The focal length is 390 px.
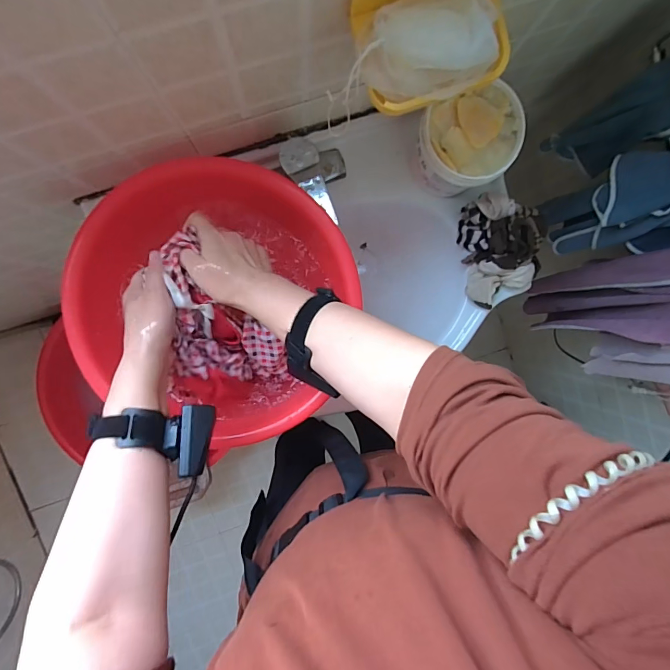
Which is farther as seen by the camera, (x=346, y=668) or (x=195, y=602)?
(x=195, y=602)

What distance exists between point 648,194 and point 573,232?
15.6 cm

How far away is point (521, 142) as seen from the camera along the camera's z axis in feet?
1.621

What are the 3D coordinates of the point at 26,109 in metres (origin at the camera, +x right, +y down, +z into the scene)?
(-0.265, -0.194, 0.354)

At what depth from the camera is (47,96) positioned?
350mm

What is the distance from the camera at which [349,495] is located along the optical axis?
0.407 m

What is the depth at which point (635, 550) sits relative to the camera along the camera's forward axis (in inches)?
6.05

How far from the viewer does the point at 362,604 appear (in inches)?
9.79

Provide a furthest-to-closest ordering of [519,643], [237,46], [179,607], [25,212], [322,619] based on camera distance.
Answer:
[179,607] > [25,212] > [237,46] > [322,619] > [519,643]

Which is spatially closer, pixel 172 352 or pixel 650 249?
pixel 172 352

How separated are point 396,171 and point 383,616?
0.615 m

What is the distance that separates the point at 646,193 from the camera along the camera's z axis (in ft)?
1.811

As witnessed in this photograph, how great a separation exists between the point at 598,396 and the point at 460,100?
845 mm

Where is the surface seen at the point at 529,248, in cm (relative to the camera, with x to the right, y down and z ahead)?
(27.5, -12.1, 55.0)

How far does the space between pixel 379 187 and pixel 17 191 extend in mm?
493

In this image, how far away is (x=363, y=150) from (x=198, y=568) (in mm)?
1335

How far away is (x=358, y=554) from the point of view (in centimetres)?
29.0

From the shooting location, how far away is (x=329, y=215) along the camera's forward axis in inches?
19.63

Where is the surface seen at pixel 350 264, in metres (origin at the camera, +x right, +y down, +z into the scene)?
(0.020, -0.087, 0.493)

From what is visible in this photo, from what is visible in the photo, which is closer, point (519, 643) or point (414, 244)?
point (519, 643)

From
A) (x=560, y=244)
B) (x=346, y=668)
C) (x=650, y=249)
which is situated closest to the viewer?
(x=346, y=668)

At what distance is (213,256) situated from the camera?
0.430 metres

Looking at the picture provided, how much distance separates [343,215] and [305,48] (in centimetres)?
32.7
